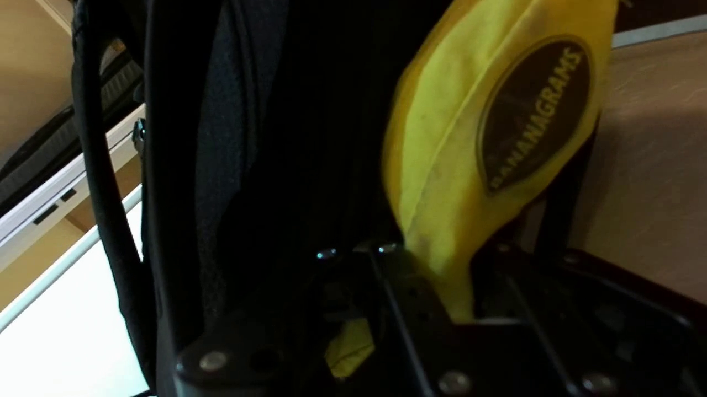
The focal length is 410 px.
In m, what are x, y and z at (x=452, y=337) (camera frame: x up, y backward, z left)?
(-0.027, -0.080, -0.019)

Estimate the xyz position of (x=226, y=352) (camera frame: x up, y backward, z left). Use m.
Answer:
(-0.031, -0.083, 0.027)

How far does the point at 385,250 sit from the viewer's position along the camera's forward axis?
0.126 meters

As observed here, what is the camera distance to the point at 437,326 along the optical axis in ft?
0.277

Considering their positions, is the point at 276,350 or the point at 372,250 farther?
the point at 372,250

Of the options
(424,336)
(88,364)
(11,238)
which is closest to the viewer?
(424,336)

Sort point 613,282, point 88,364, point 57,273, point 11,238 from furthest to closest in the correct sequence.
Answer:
1. point 11,238
2. point 57,273
3. point 88,364
4. point 613,282

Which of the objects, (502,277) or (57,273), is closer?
(502,277)

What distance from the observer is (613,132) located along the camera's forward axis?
24.0 centimetres

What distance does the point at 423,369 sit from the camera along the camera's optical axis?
2.80 inches

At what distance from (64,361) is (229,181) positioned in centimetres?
45.4

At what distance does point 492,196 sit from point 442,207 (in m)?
0.016

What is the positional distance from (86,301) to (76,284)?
0.080 metres

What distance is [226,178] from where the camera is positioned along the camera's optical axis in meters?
0.136

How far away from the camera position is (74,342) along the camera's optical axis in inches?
18.27

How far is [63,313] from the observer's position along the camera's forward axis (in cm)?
53.6

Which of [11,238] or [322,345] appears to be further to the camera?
[11,238]

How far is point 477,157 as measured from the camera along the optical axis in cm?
12.2

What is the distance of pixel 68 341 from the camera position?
0.474 meters

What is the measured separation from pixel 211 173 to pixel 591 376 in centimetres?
11.9

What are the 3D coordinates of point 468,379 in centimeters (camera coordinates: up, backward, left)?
(-3.1, -7.0, -1.9)

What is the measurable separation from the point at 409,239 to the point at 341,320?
32 mm

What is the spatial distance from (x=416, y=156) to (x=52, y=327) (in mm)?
599
